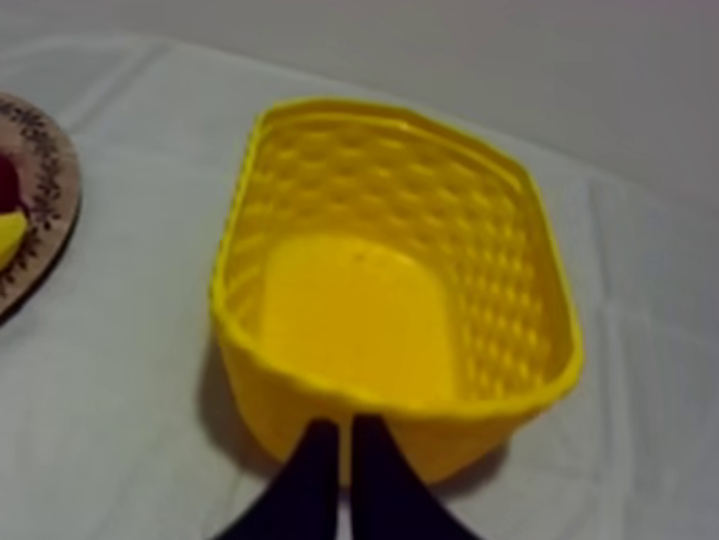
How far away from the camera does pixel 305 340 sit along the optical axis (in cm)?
39.6

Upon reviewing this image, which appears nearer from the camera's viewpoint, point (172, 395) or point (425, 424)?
point (425, 424)

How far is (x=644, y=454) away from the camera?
1.305 feet

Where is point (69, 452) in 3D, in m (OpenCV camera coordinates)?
(-0.152, 0.094, 0.304)

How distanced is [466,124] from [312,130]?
0.28 m

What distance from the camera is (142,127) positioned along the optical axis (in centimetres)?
50.7

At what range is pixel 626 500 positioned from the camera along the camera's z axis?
1.208 feet

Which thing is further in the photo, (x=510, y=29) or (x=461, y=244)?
(x=510, y=29)

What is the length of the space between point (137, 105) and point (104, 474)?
33.9 cm

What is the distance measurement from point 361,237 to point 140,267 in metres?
0.16

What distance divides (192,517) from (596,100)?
54.0 cm

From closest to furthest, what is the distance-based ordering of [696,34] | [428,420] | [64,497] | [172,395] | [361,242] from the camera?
1. [428,420]
2. [64,497]
3. [172,395]
4. [361,242]
5. [696,34]

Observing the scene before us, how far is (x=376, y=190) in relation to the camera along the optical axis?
0.45 m

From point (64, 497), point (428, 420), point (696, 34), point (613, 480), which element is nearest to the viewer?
point (428, 420)

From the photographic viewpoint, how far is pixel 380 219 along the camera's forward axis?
0.46 m

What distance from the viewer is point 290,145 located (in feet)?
1.32

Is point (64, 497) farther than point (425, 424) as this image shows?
Yes

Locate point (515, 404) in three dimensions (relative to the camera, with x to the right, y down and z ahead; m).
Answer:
(0.067, 0.057, 0.268)

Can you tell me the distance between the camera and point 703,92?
589 mm

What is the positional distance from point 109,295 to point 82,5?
1.320ft

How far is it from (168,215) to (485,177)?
22.0cm

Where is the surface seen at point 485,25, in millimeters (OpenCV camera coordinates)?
(121, -237, 588)

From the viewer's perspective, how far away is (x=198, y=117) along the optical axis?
0.54 metres
